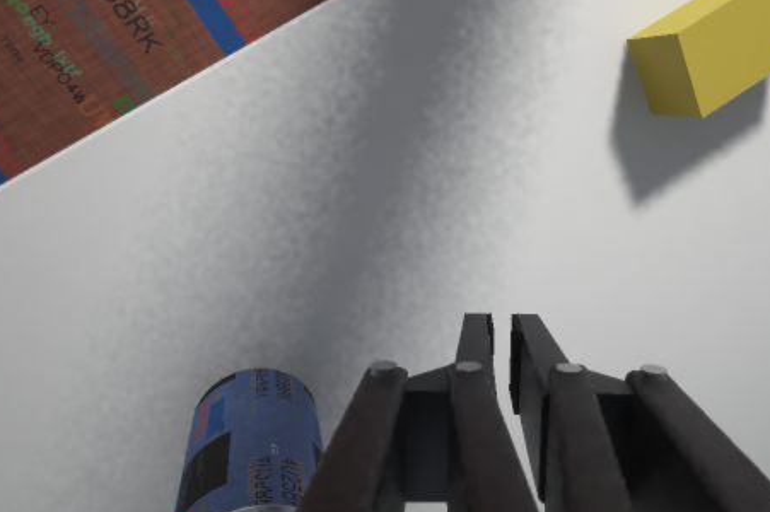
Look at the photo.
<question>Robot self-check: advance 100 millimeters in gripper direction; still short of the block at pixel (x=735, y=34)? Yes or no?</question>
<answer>yes</answer>
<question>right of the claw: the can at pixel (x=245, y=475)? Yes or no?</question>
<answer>no</answer>
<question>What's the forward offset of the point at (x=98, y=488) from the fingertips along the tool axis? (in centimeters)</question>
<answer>Approximately 13.5 centimeters.</answer>
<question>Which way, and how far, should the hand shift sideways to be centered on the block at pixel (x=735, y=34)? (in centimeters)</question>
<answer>13.7 centimeters to the right, more or less.</answer>
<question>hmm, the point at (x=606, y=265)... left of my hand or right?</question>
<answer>Hmm, right.</answer>
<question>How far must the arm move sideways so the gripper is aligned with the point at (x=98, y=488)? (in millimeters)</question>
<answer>209 millimeters to the left.</answer>
